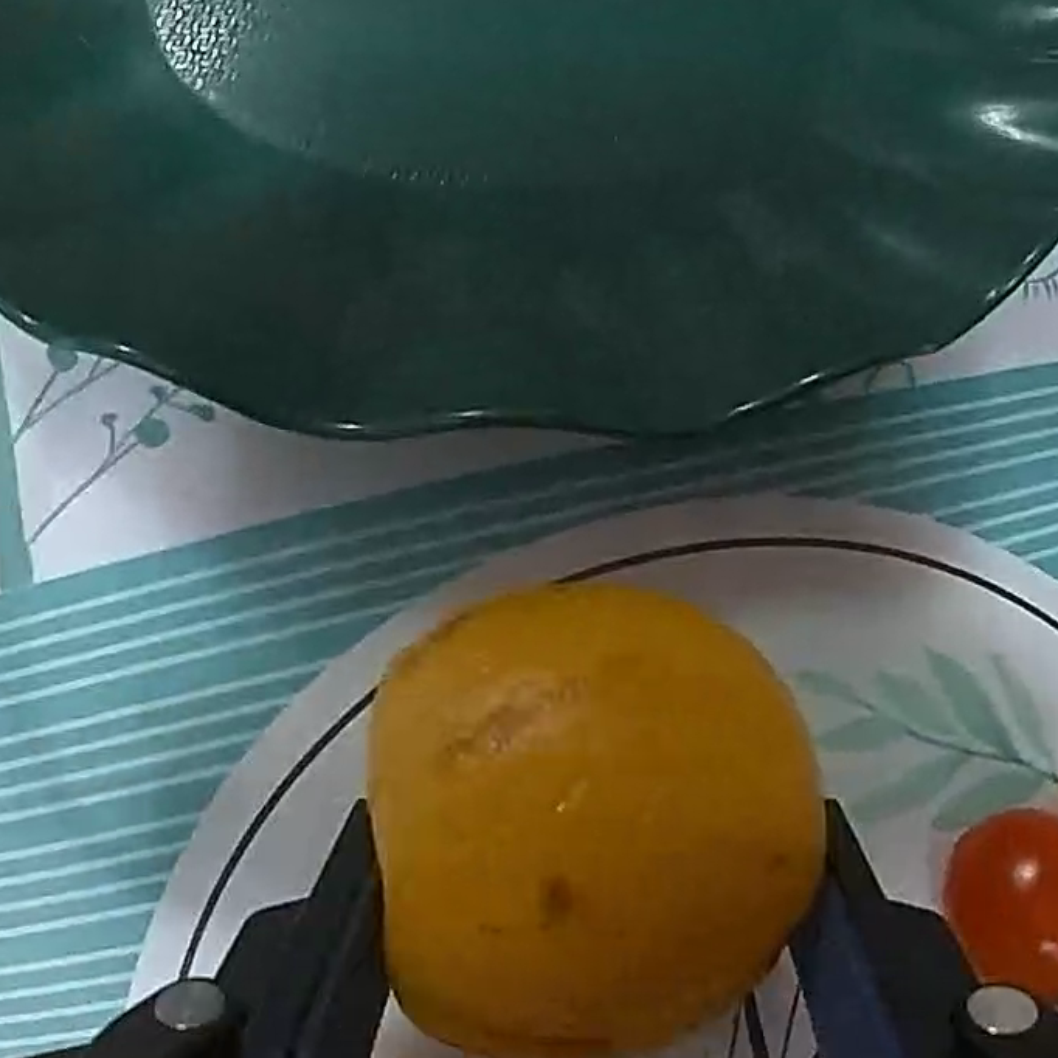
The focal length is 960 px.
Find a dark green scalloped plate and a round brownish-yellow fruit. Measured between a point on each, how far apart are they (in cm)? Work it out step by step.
Dark green scalloped plate: at (480, 28), depth: about 14.9 cm
Round brownish-yellow fruit: at (591, 784), depth: about 8.9 cm
Difference across the image: about 12.0 cm
Depth difference = 14.9 - 8.9 = 6.0 cm
Distance = sqrt(difference across the image^2 + depth difference^2) = sqrt(12.0^2 + 6.0^2) = 13.4 cm
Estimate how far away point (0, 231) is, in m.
0.112
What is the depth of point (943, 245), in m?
0.137
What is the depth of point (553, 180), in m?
0.145
